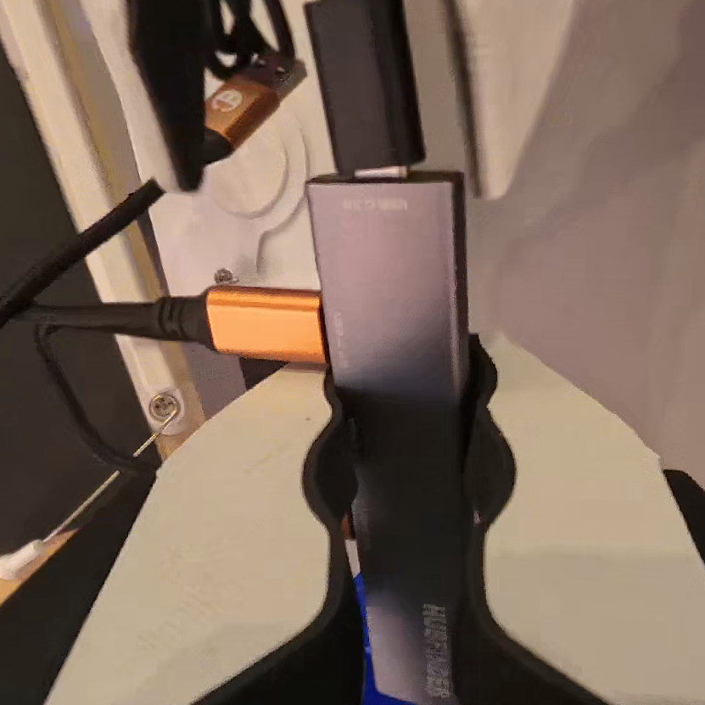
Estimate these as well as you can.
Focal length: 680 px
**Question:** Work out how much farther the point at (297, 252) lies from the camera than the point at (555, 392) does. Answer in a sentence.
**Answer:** Measured from the camera, the point at (297, 252) sits behind the point at (555, 392) by 322 mm.

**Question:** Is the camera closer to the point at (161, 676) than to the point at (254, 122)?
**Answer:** Yes

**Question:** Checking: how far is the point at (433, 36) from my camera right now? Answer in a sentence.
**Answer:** Measured from the camera, the point at (433, 36) is 356 mm away.

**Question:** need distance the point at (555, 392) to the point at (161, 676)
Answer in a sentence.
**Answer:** A straight line from the point at (555, 392) to the point at (161, 676) would be 69 mm long.

